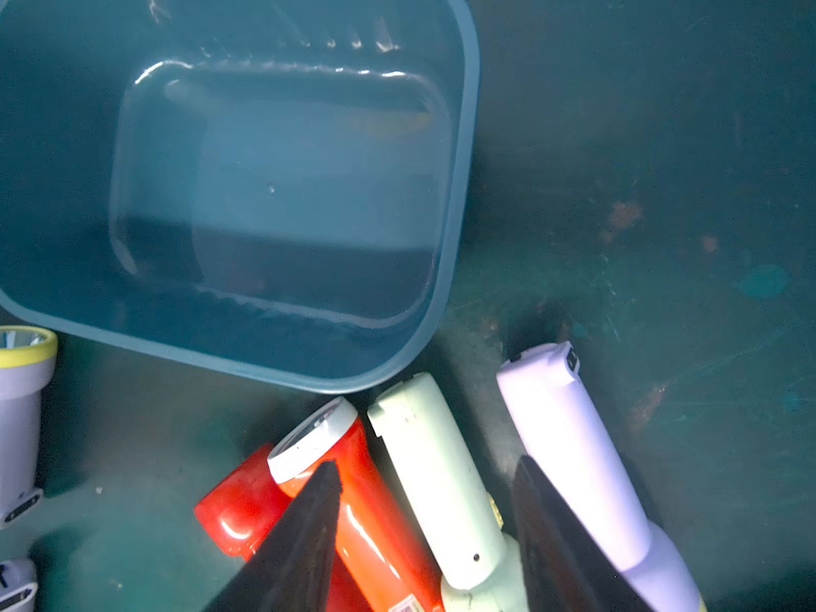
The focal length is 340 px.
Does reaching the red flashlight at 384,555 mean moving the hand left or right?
Left.
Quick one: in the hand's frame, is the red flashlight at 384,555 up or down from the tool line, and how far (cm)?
10.1 centimeters down.
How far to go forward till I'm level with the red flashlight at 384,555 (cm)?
About 4.0 centimeters.
